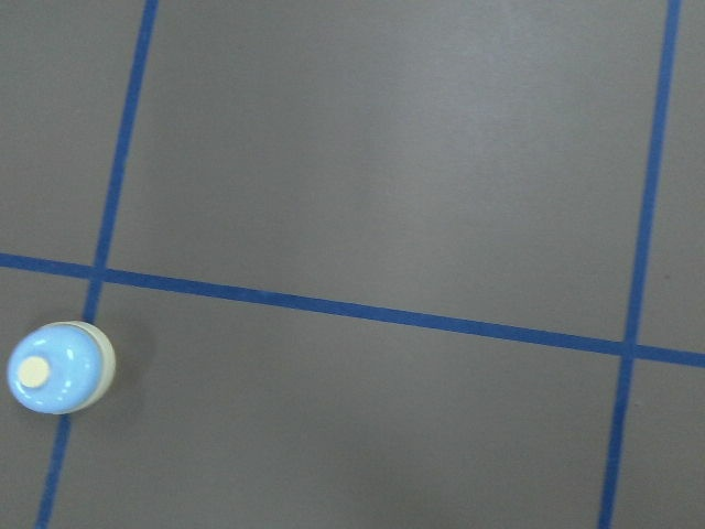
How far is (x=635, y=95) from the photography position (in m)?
0.387

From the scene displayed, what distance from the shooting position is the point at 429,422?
369 mm

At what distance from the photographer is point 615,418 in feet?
1.215

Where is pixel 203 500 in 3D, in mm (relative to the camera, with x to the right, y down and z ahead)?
(-107, 171, 364)

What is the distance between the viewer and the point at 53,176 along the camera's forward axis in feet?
1.249

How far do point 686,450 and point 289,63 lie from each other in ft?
1.352

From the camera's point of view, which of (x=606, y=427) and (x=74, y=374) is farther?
(x=606, y=427)

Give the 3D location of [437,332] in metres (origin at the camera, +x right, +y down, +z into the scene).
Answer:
(0.063, 0.051, 0.374)

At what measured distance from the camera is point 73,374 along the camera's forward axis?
0.332 m

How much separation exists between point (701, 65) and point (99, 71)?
461 mm

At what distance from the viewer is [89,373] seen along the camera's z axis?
13.33 inches

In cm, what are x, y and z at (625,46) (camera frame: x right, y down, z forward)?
(21.0, -16.6, 39.0)

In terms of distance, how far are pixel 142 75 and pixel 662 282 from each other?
42.1 cm

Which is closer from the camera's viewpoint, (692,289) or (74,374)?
(74,374)

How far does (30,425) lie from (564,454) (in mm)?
389

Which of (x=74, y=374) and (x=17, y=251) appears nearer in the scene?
(x=74, y=374)

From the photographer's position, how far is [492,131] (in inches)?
15.15

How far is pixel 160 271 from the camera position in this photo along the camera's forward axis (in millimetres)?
376

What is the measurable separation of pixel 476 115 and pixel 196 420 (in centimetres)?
30.7

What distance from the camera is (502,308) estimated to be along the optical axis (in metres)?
0.375

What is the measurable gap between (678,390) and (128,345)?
0.405 metres
